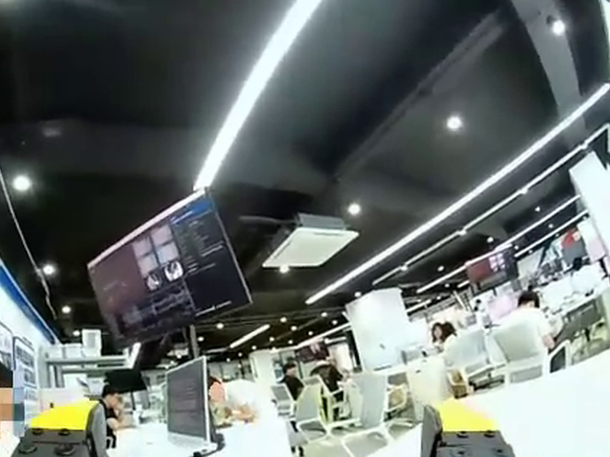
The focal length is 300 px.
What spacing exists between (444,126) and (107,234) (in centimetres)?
388.8

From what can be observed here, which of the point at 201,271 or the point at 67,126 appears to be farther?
the point at 67,126

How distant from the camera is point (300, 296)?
563.6 cm

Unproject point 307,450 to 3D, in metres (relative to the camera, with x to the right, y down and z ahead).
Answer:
(0.096, 2.054, 2.290)

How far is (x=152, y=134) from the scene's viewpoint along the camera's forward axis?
216.0cm

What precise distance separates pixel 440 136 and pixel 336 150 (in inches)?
48.41

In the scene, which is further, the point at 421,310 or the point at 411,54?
the point at 421,310

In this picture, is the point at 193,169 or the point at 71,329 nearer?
the point at 193,169

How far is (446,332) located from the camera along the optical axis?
3883 millimetres

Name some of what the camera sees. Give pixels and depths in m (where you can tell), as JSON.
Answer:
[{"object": "white table", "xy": [609, 428]}, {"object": "hanging screen", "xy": [165, 268], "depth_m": 0.847}]

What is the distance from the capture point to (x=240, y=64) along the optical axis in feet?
6.353

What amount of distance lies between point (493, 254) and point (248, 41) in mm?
2859

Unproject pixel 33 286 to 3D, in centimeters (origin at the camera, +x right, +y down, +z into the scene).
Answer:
(-384.7, 67.8, 299.7)

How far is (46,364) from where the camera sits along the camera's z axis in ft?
10.407

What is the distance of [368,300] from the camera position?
5.654 m

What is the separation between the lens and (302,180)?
10.630 ft

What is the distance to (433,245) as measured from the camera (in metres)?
5.358

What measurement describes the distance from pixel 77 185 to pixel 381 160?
3.084m
